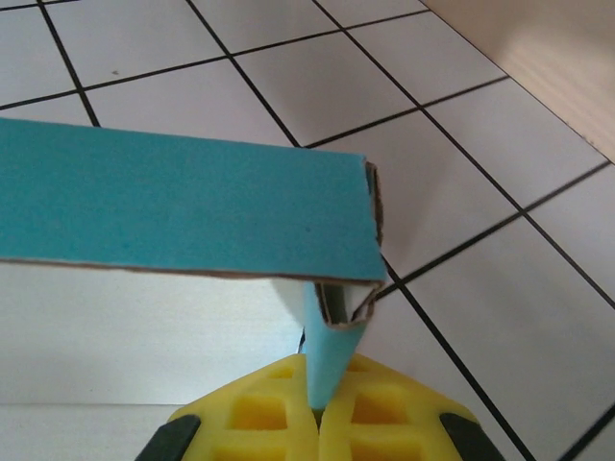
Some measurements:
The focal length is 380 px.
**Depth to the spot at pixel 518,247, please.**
Somewhere near 21.6 cm.

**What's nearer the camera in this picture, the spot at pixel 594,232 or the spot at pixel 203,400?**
The spot at pixel 203,400 is in front.

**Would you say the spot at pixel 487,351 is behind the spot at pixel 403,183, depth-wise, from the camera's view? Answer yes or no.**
no

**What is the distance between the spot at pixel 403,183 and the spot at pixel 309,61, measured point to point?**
About 12.2 cm.

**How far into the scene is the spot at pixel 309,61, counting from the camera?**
Approximately 27.8 cm.

